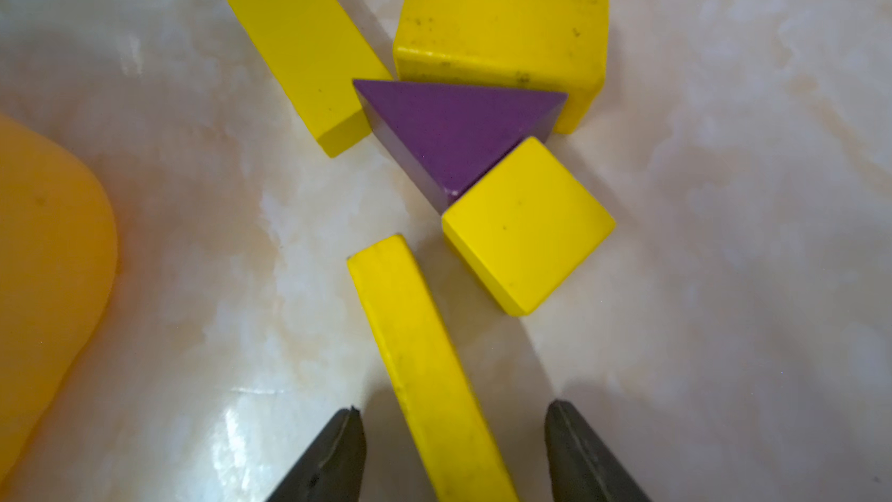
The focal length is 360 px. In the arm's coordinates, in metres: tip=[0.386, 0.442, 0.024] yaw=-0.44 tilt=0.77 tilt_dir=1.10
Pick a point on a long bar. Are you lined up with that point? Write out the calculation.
Long bar: at (426, 358)
Spot straight below the gripper: (456, 426)
Error right in the image ≈ -0.008 m
Error up in the image ≈ 0.016 m
Image right, in the arm's axes = (cos(yaw), sin(yaw)) = (cos(-0.44), sin(-0.44)) = (0.905, -0.426)
Image up, in the arm's axes = (-sin(yaw), cos(yaw)) = (0.426, 0.905)
Move = error right · image right + error up · image up = -0.008 · (0.905, -0.426) + 0.016 · (0.426, 0.905) = (0.000, 0.018) m
New position = tip + move = (0.386, 0.442) + (0.000, 0.018) = (0.386, 0.460) m
Distance to move = √(0.000² + 0.018²) = 0.018 m
Lined up (within 0.02 m)? 0.018 < 0.02, so yes
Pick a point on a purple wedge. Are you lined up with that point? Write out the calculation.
Purple wedge: at (454, 133)
Spot straight below the gripper: (456, 426)
Error right in the image ≈ -0.003 m
Error up in the image ≈ 0.067 m
Image right, in the arm's axes = (cos(yaw), sin(yaw)) = (cos(-0.44), sin(-0.44)) = (0.905, -0.426)
Image up, in the arm's axes = (-sin(yaw), cos(yaw)) = (0.426, 0.905)
Move = error right · image right + error up · image up = -0.003 · (0.905, -0.426) + 0.067 · (0.426, 0.905) = (0.026, 0.062) m
New position = tip + move = (0.386, 0.442) + (0.026, 0.062) = (0.412, 0.504) m
Distance to move = √(0.026² + 0.062²) = 0.067 m
Lined up (within 0.02 m)? 0.067 ≥ 0.02, so no
